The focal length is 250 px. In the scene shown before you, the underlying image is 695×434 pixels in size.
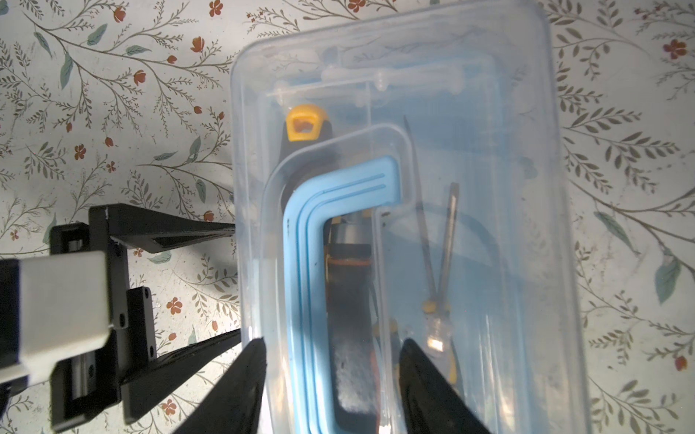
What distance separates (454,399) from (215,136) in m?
0.270

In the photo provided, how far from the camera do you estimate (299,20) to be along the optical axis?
238mm

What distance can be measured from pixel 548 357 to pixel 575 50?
0.239 meters

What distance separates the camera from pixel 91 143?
25.9cm

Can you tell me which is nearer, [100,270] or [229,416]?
[229,416]

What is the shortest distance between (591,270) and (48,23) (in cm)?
60.8

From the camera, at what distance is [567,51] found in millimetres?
217

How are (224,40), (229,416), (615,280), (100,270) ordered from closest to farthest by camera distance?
(229,416) → (100,270) → (615,280) → (224,40)

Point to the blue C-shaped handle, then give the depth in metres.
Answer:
[305, 264], 0.109 metres

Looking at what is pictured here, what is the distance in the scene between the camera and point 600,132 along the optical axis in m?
0.214

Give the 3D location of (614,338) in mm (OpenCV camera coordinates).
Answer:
(210, 90, 211)

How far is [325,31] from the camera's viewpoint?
9.26 inches

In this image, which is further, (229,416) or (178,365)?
(178,365)

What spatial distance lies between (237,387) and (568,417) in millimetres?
274

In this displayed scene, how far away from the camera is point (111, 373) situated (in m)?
0.137

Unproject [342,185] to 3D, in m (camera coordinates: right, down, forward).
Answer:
(-0.003, -0.013, 0.107)

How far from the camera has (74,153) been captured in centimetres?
26.0

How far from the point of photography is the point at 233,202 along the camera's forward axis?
24.3cm
